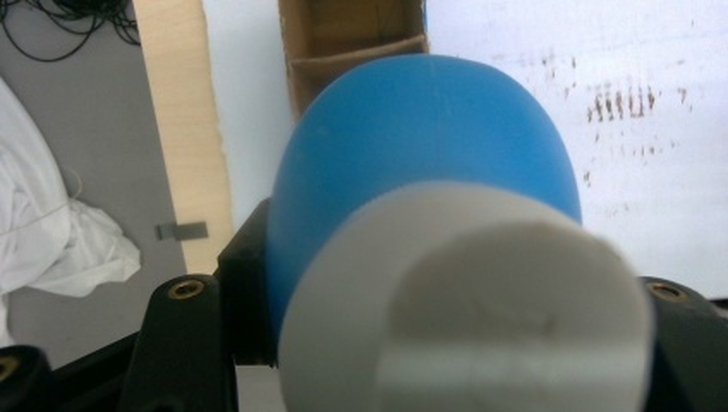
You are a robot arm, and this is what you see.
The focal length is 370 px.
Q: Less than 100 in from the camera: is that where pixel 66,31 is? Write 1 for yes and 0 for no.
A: 1
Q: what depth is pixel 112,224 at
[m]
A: 1.157 m from the camera.
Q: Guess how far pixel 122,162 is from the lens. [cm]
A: 112.4 cm or so.
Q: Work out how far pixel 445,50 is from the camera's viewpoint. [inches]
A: Roughly 16.0 in.
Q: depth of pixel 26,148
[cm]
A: 110.6 cm from the camera.
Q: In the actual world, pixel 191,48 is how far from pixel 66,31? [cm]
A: 96.2 cm
